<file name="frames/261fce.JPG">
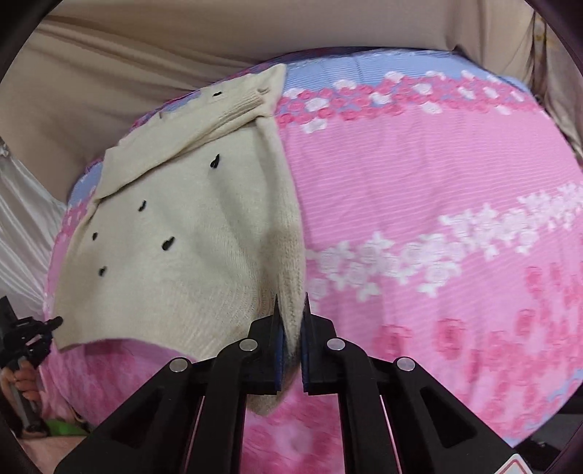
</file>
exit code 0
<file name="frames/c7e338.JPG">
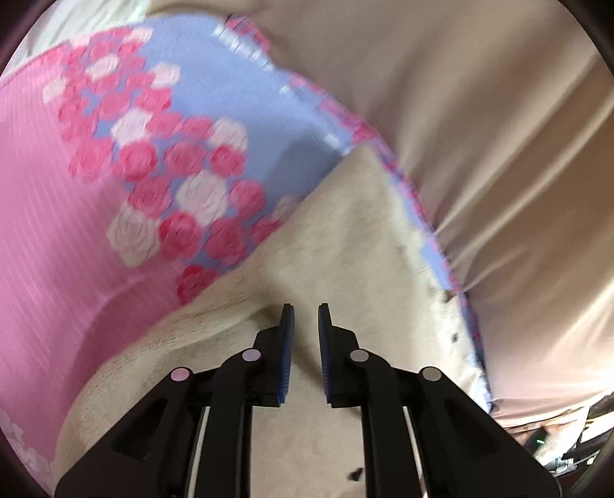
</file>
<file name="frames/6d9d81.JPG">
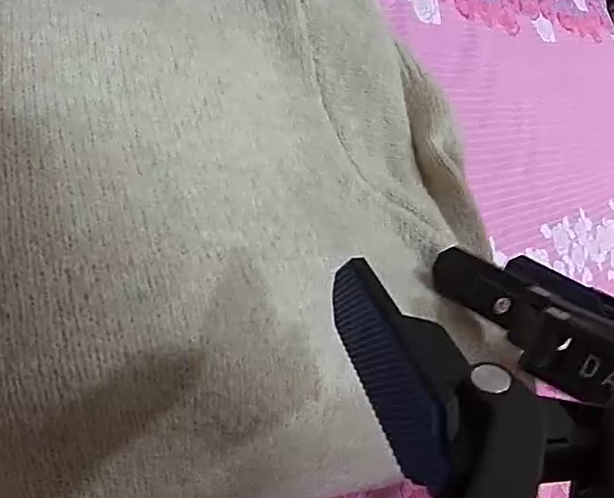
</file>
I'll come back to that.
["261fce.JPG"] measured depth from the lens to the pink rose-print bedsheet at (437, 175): 19.7 cm
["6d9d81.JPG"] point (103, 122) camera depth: 17.7 cm
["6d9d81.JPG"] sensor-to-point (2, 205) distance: 14.2 cm
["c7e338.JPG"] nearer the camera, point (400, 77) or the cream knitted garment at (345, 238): the cream knitted garment at (345, 238)
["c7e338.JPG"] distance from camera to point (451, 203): 34.1 cm
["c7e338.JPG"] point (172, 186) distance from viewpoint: 13.8 cm
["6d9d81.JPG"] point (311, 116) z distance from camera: 24.2 cm
